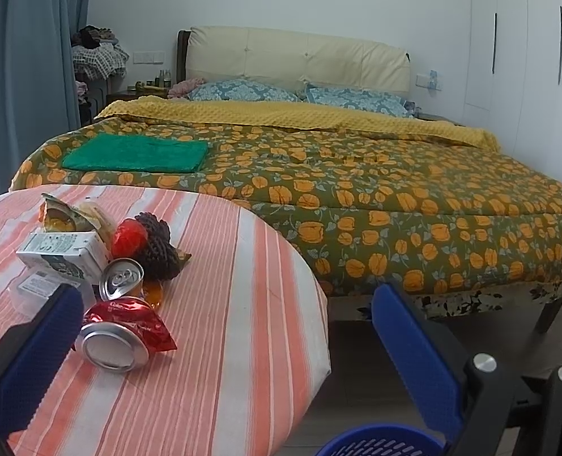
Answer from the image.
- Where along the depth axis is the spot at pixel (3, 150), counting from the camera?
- 145.3 cm
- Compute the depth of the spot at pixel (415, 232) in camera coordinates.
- 71.9 cm
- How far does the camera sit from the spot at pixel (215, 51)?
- 221.5 cm
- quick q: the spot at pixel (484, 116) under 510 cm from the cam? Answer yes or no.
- yes
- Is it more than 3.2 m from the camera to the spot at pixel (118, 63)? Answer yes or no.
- no
